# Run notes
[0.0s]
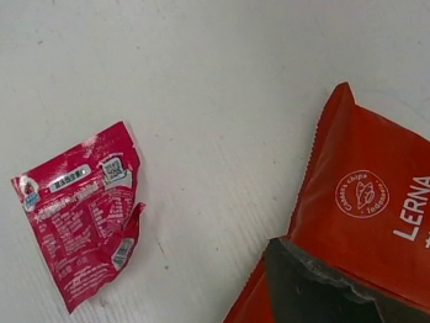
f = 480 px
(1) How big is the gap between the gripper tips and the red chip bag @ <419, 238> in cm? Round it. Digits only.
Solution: 15
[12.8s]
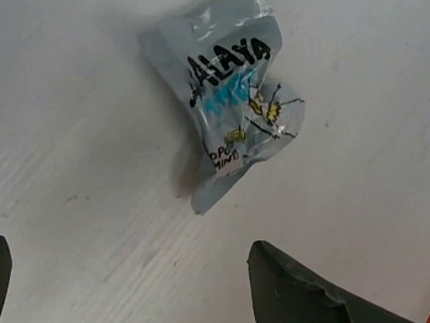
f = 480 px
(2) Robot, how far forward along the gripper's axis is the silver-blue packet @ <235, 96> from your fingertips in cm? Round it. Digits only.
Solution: 10
